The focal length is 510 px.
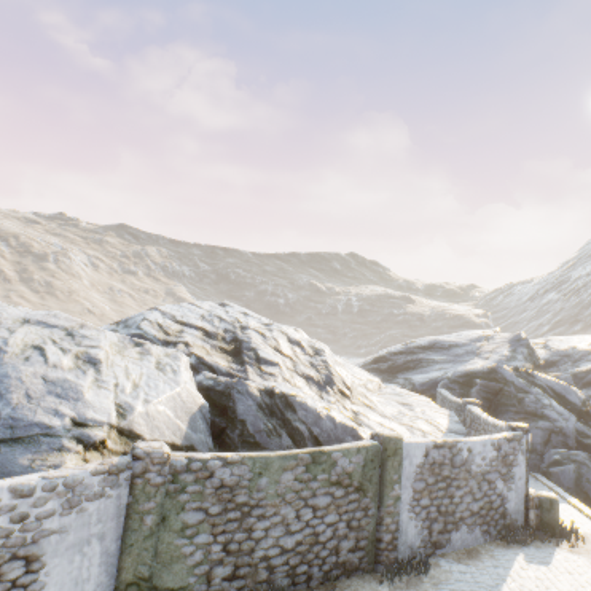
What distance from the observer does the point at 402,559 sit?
46.5ft

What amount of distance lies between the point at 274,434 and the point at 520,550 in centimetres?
796

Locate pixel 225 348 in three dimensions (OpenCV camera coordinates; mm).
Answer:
(-2806, 2057, 21879)

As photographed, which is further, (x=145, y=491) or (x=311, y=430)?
(x=311, y=430)

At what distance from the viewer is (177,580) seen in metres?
11.3

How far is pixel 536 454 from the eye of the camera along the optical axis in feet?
80.3

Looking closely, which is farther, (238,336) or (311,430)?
(238,336)

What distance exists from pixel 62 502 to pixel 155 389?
4.27 m

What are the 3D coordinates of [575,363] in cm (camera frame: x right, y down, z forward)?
(1963, 470, 3519)

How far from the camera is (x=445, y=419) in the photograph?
23.6 m

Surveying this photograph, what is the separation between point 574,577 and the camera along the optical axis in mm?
14097

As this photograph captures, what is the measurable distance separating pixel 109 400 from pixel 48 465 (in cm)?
220

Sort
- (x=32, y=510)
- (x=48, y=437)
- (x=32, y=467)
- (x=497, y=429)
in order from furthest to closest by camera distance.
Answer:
(x=497, y=429) > (x=48, y=437) > (x=32, y=467) > (x=32, y=510)

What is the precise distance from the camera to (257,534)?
12148 mm

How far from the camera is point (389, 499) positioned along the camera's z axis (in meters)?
13.9

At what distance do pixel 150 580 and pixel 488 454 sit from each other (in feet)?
33.5

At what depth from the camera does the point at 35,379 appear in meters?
12.4

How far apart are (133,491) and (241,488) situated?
2324mm

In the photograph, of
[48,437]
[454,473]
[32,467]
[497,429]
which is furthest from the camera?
[497,429]

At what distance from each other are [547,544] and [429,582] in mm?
5255

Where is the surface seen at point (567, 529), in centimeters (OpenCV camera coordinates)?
(874, 736, 1684)

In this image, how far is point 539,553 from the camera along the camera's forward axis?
15494 millimetres
